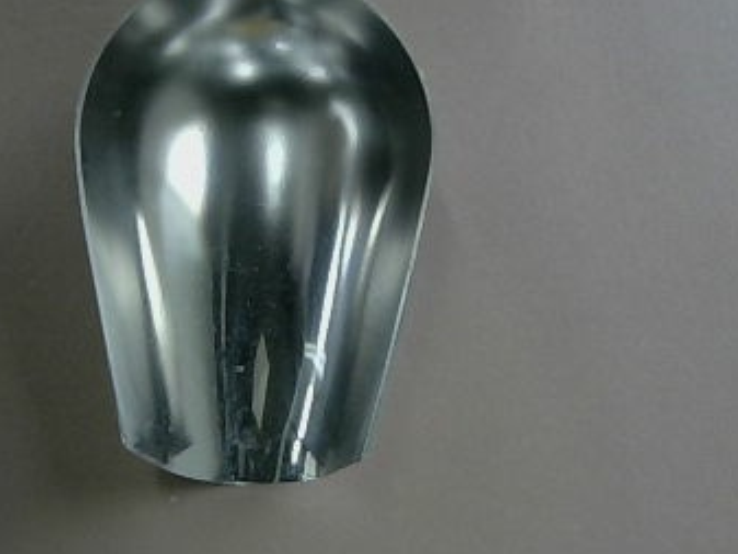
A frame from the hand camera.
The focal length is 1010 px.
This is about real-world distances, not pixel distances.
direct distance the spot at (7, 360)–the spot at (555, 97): 188 millimeters.
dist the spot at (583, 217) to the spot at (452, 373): 64 millimeters.
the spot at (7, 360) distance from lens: 305 millimeters.
